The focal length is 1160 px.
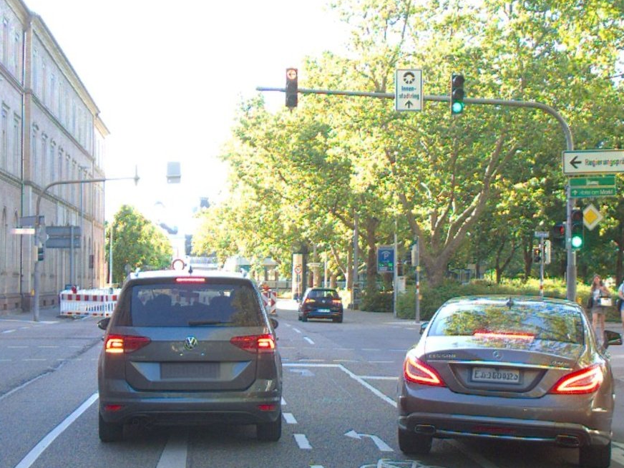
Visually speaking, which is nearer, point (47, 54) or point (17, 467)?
point (17, 467)

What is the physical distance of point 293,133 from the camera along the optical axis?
7200 centimetres

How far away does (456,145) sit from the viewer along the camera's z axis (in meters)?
54.7

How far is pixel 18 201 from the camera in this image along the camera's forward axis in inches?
2092

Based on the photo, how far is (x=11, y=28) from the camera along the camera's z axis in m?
51.1

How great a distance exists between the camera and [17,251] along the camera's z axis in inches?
2107

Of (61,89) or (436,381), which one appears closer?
(436,381)

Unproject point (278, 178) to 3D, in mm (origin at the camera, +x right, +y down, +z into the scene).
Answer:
(-2076, -3256, 71796)

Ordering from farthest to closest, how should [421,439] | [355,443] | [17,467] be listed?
[355,443], [421,439], [17,467]

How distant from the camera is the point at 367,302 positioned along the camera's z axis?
66334 mm

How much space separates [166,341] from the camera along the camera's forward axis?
10422 millimetres

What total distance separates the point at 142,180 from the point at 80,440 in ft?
118

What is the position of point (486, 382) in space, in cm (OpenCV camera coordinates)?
(142, 116, 954)

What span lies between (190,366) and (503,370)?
2848mm

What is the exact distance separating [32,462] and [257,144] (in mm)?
59934

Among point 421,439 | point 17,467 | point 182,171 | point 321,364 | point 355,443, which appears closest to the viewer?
point 17,467

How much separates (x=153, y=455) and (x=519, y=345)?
3.28 m

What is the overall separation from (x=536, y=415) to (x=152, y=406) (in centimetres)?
341

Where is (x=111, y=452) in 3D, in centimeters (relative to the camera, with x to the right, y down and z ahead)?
(-182, 189, 1032)

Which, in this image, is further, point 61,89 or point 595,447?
point 61,89

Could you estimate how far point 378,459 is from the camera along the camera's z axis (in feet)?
33.3

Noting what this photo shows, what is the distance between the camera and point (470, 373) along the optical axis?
30.9 feet

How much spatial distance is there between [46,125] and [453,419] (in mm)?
53698
